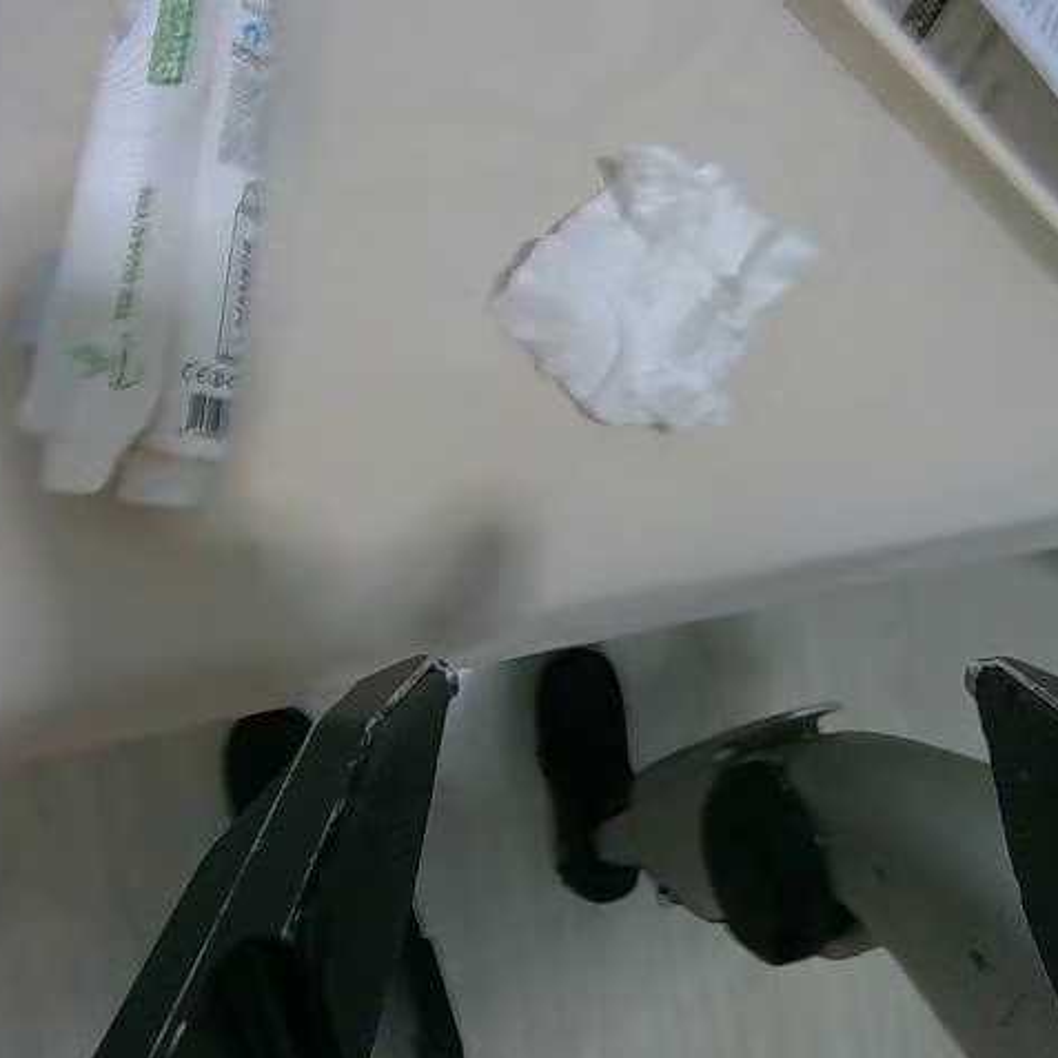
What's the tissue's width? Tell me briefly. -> From the image, the width of the tissue is estimated at 6.8 centimetres.
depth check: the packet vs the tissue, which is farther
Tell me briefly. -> Comparing the tissue and the packet, the more distant object is the tissue.
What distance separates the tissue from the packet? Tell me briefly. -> The straight-line distance between the tissue and the packet is 13.1 centimetres.
